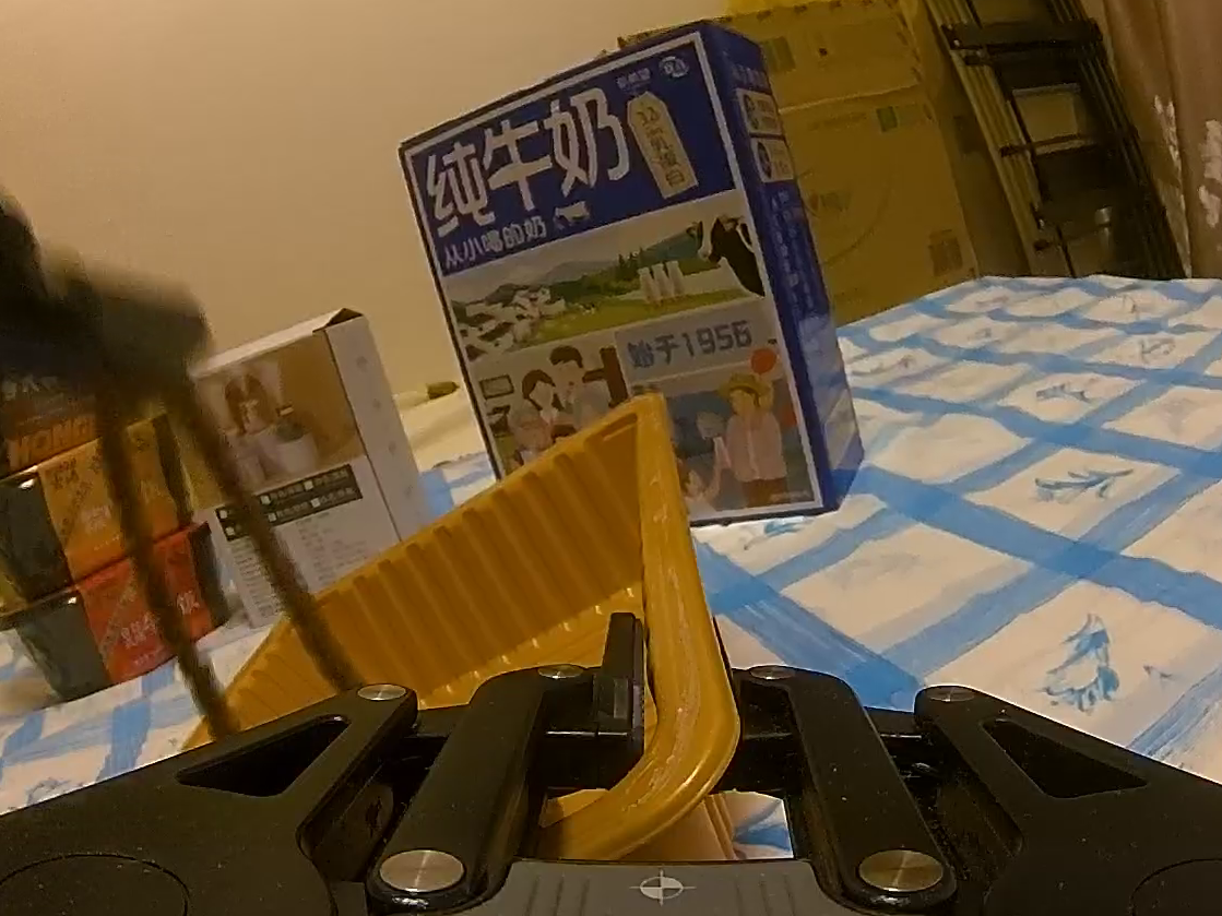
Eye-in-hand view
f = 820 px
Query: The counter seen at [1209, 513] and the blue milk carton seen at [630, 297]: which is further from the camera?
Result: blue milk carton
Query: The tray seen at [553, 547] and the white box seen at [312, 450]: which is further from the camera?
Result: white box
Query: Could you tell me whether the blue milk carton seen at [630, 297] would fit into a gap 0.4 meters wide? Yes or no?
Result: Yes
